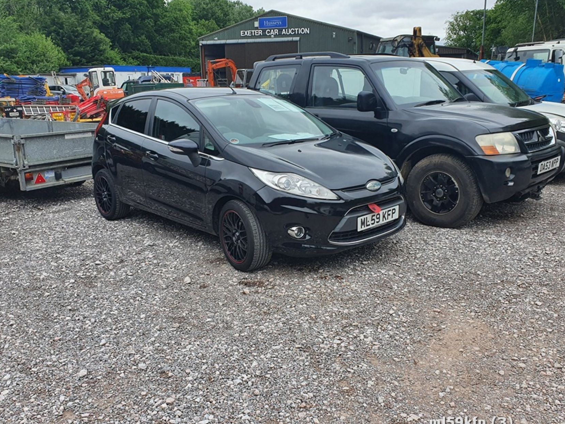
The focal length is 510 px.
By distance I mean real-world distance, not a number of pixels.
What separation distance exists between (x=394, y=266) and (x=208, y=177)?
1.89 m

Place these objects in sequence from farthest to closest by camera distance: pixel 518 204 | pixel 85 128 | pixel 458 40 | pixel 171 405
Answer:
pixel 458 40 > pixel 85 128 > pixel 518 204 > pixel 171 405

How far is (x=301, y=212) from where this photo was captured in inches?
167

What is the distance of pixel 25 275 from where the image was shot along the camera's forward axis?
4.99m

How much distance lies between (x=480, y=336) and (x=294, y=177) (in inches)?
75.2

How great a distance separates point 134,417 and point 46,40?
34.8 ft

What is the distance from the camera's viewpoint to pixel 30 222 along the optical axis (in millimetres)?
6858

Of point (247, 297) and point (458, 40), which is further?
point (458, 40)

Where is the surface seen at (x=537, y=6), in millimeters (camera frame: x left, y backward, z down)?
(-1620, -3184, -1306)

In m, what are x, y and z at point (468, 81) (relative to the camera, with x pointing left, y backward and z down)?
(-2.89, -7.83, -2.02)

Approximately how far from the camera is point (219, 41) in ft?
132

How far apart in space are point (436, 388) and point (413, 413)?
273 mm

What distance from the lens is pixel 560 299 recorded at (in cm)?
394

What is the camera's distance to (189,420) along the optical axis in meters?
2.77

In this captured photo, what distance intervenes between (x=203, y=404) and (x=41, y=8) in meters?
3.59

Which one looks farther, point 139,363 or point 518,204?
point 518,204

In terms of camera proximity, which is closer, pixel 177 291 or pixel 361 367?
pixel 361 367

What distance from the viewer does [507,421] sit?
2.62 metres

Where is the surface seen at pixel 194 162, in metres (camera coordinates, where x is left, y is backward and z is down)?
(0.83, -4.90, -0.47)

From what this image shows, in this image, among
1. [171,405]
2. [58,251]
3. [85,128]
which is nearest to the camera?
[171,405]

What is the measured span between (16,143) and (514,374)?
690cm

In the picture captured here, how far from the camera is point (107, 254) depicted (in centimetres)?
532

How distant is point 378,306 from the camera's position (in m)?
3.89
